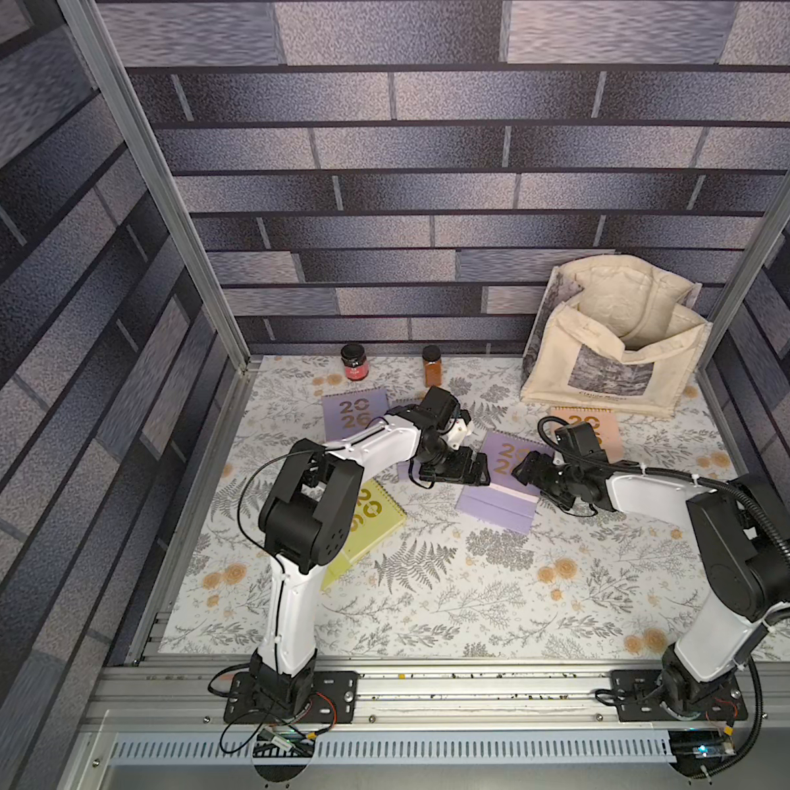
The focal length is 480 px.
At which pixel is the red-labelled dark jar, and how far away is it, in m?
(355, 362), 1.130 m
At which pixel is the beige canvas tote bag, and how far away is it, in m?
(626, 333), 1.122 m
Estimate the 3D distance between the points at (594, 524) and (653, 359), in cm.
35.0
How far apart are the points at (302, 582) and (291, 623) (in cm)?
7.6
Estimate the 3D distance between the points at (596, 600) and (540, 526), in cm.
16.3
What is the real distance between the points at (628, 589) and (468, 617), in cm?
29.5
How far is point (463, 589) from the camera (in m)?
0.87
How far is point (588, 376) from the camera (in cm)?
103.8
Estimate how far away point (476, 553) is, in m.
0.91
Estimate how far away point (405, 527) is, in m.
0.94
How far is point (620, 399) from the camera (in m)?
1.08
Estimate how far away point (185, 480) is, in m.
1.02
